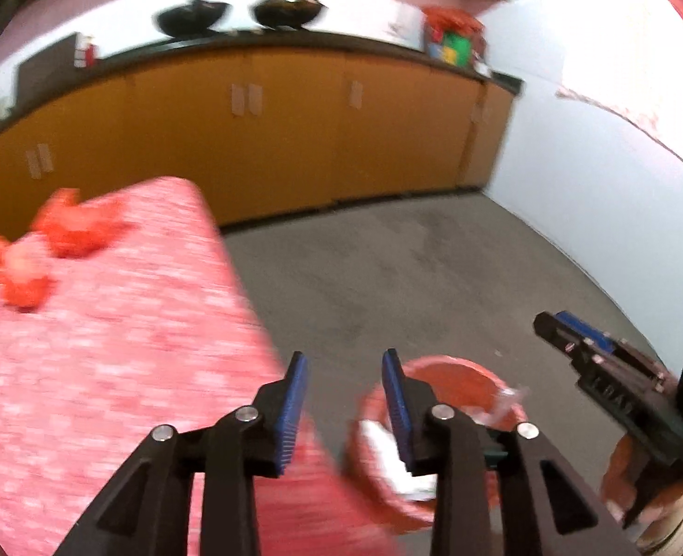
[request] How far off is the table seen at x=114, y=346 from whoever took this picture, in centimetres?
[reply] 16.0 cm
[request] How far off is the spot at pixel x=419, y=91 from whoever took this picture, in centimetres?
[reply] 102.6 cm
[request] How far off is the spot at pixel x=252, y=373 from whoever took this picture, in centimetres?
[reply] 17.0 cm
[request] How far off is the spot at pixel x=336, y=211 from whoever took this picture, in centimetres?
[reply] 131.1 cm
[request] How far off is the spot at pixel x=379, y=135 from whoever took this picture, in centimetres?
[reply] 110.5 cm
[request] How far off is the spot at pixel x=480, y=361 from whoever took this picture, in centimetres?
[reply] 77.5 cm
